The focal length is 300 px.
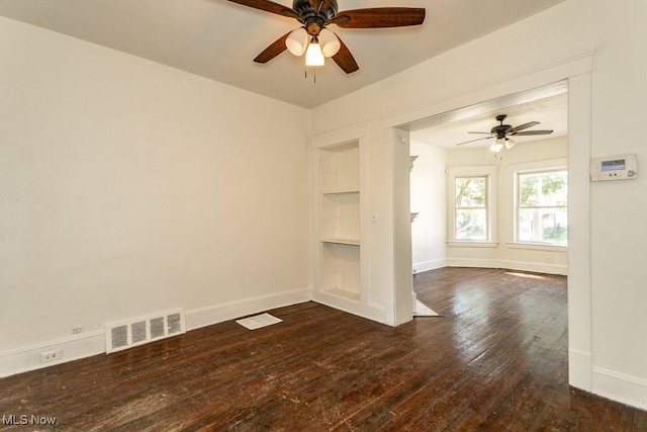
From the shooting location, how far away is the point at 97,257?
9.04 ft

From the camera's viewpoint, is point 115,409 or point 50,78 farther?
point 50,78

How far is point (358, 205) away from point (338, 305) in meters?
1.40

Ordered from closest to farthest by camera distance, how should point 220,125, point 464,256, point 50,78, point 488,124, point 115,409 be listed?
point 115,409
point 50,78
point 220,125
point 488,124
point 464,256

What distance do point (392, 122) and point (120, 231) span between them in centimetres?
299

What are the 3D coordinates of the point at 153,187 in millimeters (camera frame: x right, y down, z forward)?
(-1747, -290, 3070)

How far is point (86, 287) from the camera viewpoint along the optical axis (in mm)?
2693

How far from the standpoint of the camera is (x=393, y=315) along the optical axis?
10.9ft

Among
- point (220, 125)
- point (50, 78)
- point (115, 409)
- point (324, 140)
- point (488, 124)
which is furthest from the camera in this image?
point (488, 124)

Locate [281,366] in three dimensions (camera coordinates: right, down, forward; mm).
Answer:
(-345, 1239, 2463)

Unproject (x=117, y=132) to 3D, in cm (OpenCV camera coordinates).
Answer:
(-197, -81, 287)

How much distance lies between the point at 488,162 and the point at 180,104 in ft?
21.4

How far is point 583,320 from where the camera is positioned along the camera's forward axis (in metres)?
2.10

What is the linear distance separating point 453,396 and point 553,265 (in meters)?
5.58

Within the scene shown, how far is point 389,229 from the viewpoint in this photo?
11.1 ft

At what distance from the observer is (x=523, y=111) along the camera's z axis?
462cm

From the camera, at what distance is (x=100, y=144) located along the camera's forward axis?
2.79m

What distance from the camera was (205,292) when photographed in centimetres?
341

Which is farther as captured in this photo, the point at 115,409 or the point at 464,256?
the point at 464,256

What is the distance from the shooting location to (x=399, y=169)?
3410 mm

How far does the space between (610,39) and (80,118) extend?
4.16 m

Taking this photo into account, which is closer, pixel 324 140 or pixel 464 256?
pixel 324 140

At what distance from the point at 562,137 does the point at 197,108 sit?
680cm
